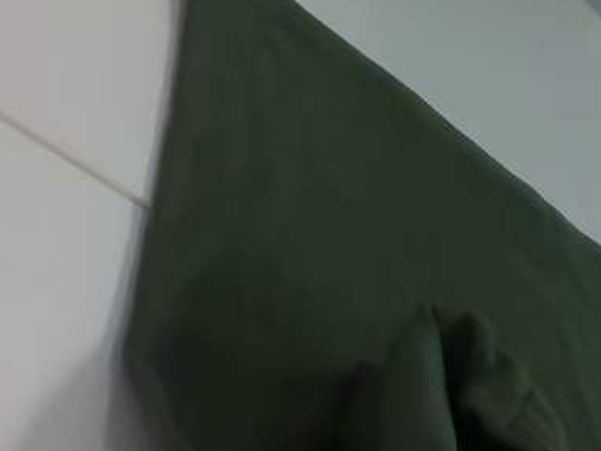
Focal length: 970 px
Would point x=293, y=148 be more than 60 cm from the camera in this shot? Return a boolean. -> False
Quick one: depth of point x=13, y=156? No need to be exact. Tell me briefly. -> Looks like 29 cm.
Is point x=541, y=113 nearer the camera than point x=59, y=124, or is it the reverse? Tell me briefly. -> point x=59, y=124
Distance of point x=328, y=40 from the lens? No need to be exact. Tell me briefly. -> That's 46 cm.
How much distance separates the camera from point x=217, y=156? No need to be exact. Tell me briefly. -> It's 35 cm away.
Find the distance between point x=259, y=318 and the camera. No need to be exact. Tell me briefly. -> The depth is 32 cm.
